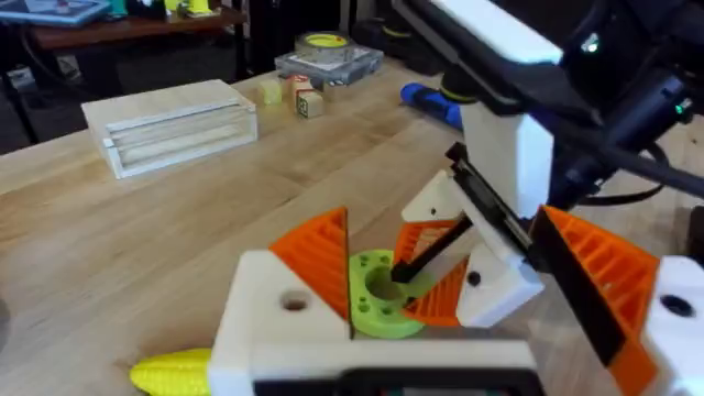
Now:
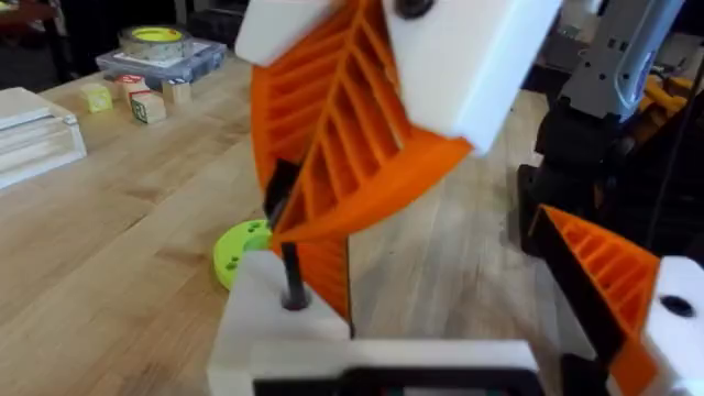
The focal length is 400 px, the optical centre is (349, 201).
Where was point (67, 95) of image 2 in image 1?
[250, 88]
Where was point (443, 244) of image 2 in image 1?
hidden
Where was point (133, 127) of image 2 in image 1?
[295, 120]
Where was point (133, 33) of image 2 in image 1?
[307, 38]
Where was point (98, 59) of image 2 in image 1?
[276, 60]
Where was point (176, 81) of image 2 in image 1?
[335, 83]
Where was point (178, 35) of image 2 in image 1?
[343, 42]
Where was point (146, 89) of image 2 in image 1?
[311, 88]
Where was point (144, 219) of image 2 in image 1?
[294, 199]
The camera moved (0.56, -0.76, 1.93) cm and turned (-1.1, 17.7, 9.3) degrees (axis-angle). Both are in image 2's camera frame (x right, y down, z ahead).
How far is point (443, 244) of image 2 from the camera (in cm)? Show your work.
Match in image 1: hidden, so can't triangulate
Estimated depth ≈ 43.4 cm
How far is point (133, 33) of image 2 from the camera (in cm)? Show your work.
Match in image 1: (307, 38)
Lens distortion: small
Without the rotation = (307, 38) rotated by (1.1, -17.7, -9.3) degrees = (142, 33)
Shift in x = 142 − 133 = 9 px, too small to triangulate
Estimated depth ≈ 66.6 cm
